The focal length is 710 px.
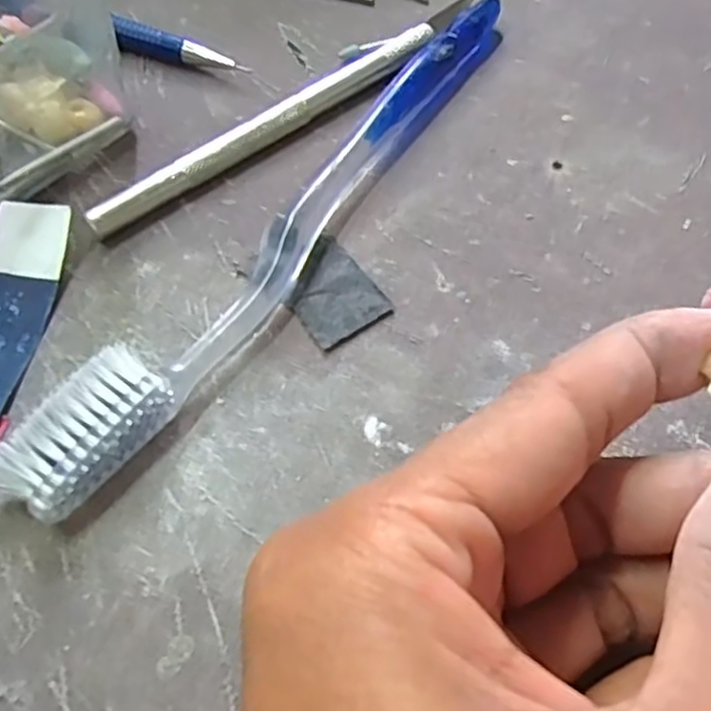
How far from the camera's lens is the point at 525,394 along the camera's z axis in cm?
10.5

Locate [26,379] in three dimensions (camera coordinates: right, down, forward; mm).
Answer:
(-74, 5, 163)

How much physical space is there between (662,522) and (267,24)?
0.192 m

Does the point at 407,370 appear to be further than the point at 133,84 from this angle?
No

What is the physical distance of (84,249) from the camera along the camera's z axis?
0.182m

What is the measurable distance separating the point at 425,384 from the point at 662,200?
84mm

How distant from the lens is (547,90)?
204 mm

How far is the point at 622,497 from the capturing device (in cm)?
11.4

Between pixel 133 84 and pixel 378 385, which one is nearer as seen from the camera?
pixel 378 385

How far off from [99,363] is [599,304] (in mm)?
115

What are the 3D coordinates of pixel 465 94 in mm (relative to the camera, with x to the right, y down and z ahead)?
(33, -77, 206)

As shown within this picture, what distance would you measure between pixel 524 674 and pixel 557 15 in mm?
210

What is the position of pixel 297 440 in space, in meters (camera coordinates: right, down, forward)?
(-0.012, 0.018, 0.153)

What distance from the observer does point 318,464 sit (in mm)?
150

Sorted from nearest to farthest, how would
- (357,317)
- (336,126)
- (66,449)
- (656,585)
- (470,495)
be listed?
1. (470,495)
2. (656,585)
3. (66,449)
4. (357,317)
5. (336,126)

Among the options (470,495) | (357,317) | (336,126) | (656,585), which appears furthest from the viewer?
(336,126)

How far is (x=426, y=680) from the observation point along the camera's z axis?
0.072 m

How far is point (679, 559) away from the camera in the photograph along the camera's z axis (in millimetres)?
91

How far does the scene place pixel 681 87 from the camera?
8.02 inches

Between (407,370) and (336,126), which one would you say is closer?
(407,370)

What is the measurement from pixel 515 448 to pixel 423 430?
0.179 feet

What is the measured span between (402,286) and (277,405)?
0.043 m

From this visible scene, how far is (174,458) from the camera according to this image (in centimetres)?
15.2
